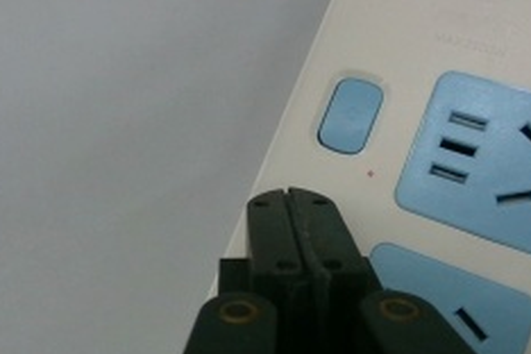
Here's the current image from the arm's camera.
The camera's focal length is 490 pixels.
The power strip is not as close as the blue switch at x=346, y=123 to which side edge of the photo, right or left?
left
If the photo were rotated 180 degrees, which side of the blue switch would the power strip be on, right or left?
left
